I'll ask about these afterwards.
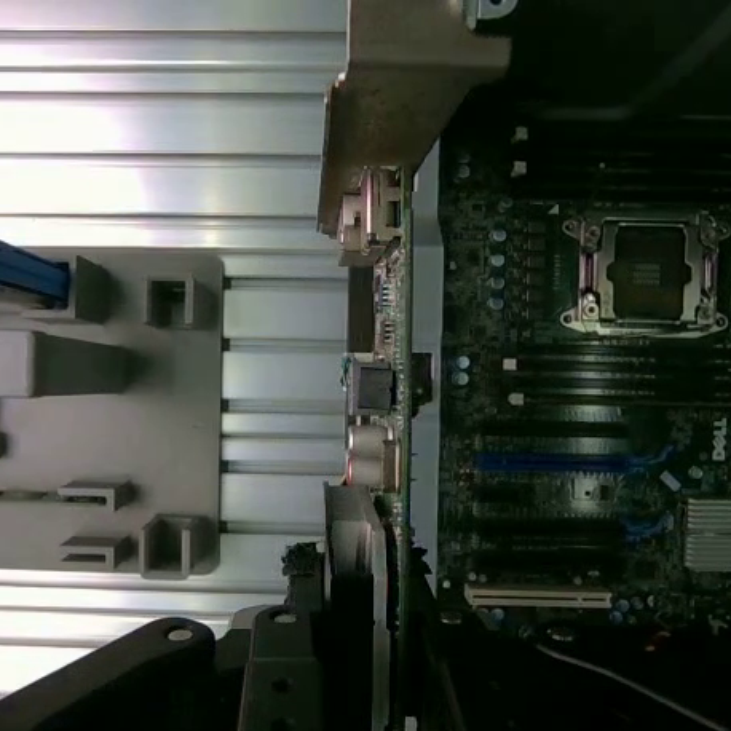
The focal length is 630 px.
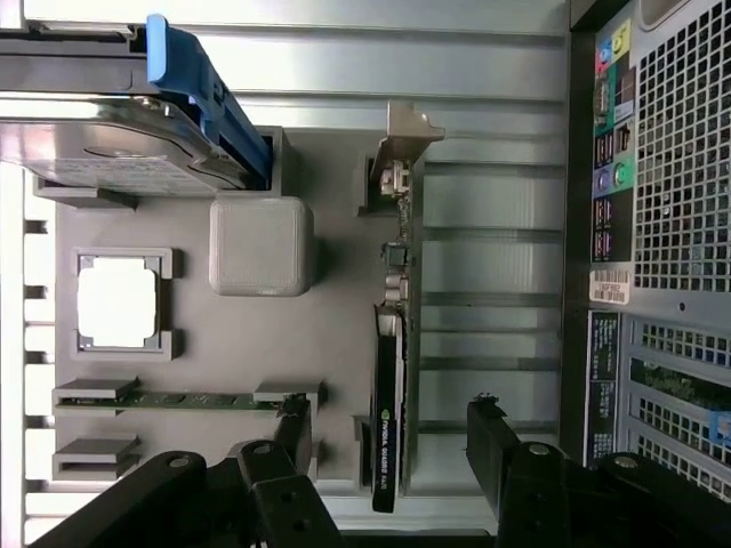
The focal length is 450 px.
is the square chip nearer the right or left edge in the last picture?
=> left
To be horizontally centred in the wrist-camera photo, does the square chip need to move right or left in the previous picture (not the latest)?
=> left
